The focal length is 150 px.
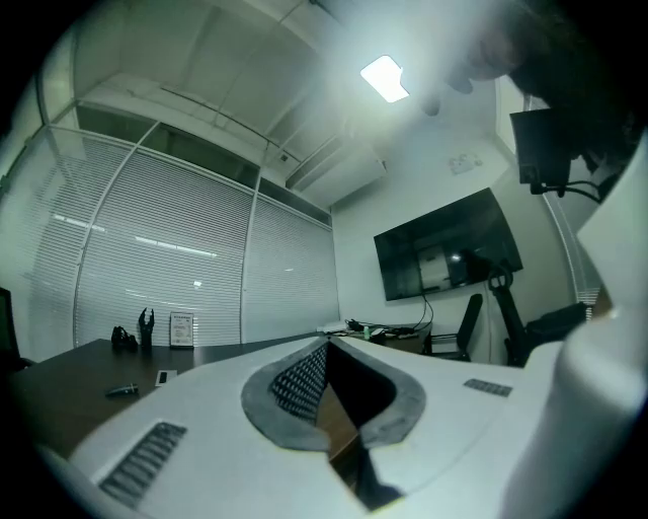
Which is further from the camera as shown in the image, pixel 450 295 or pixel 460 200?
pixel 450 295

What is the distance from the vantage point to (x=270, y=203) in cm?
165.9

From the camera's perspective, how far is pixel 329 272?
213.5 cm

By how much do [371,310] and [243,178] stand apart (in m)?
2.13

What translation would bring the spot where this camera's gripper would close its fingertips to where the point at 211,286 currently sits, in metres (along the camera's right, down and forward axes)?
(-0.914, 0.150, 0.909)

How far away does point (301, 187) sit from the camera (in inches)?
79.33

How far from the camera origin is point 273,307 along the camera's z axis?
1.39 metres

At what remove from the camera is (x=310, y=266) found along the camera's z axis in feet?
6.20

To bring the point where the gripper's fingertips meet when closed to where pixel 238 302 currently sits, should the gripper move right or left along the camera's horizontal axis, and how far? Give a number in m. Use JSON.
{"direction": "left", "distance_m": 0.754}

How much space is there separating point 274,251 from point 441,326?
182.6cm

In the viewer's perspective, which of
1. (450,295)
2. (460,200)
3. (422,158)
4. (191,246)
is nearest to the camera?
(191,246)

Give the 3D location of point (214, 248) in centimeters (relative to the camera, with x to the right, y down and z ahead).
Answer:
(-94.0, -9.6, 110.1)

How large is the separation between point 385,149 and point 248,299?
8.821 feet

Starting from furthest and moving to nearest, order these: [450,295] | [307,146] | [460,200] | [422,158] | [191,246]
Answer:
[307,146], [422,158], [450,295], [460,200], [191,246]

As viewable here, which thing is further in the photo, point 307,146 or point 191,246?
point 307,146

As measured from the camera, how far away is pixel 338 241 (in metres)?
2.35

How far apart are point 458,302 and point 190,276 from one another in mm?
2259

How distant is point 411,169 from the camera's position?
5.898ft

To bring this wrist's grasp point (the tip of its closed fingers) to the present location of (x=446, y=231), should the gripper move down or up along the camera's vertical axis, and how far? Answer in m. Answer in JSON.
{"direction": "up", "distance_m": 0.311}

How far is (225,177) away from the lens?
1.25 meters

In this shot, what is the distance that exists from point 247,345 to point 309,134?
269.3 cm

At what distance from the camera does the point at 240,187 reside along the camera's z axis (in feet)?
4.53

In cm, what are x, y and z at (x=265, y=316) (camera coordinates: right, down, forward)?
(-56.3, 51.8, 129.9)

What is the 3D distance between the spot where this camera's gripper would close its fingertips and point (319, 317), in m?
1.79

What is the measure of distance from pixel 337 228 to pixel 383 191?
900 mm

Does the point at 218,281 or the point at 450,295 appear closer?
the point at 218,281

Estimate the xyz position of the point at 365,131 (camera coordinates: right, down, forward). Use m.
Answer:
(0.520, -1.781, 1.707)
